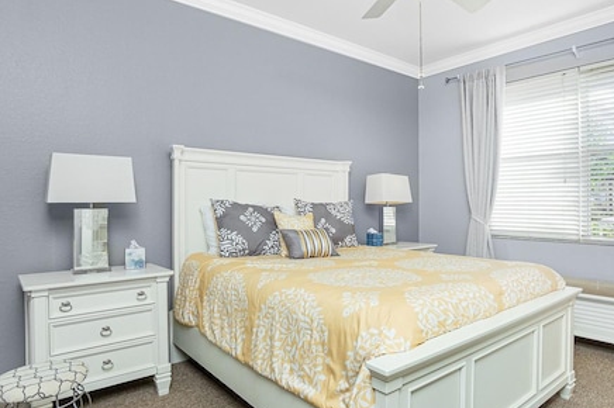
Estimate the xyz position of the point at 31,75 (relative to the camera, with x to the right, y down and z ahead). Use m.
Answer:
(-1.68, -0.80, 2.70)

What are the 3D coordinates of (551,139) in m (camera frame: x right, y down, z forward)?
(2.36, -0.62, 3.64)

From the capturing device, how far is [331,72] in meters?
4.09

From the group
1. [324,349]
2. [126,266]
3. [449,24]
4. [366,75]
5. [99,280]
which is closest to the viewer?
[324,349]

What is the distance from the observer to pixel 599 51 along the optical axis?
130 inches

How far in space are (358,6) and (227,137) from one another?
156 cm

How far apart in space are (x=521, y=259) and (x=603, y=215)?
85cm

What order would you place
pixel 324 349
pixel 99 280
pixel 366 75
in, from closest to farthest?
pixel 324 349 < pixel 99 280 < pixel 366 75

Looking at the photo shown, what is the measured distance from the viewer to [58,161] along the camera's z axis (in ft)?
8.03

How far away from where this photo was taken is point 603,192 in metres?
3.26

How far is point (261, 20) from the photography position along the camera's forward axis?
359 centimetres

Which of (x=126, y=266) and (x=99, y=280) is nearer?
(x=99, y=280)

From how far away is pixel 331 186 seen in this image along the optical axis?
392 cm

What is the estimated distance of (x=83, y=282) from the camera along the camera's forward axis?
2.28 metres

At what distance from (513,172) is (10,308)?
4.24 m

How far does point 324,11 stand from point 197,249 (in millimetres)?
2265

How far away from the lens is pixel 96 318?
2.34m

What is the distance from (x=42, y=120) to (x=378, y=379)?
2.59 meters

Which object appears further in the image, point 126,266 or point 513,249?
point 513,249

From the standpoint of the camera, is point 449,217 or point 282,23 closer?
point 282,23

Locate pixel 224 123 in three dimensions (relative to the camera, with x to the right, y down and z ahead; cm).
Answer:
(-67, -67, 344)

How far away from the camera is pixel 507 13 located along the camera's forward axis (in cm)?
337

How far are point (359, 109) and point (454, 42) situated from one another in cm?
118
